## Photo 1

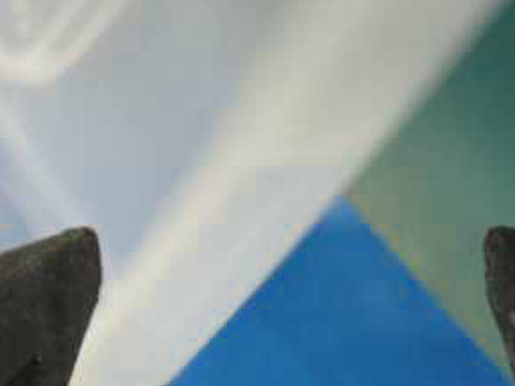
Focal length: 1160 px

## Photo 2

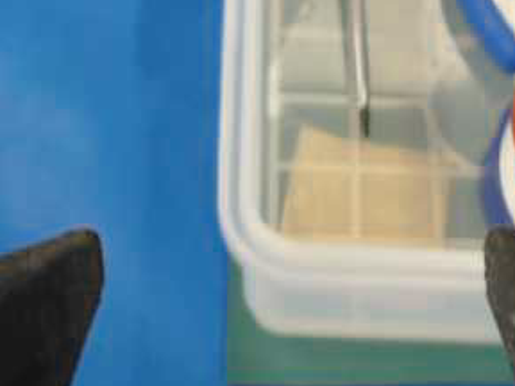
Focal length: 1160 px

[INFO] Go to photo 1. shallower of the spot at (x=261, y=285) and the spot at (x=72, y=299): the spot at (x=72, y=299)
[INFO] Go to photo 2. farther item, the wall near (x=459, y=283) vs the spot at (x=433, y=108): the spot at (x=433, y=108)
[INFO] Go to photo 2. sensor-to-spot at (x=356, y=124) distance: 37.5 cm
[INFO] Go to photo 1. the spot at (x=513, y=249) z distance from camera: 14.5 cm
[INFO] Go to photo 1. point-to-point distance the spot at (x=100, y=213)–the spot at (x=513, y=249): 24.0 cm
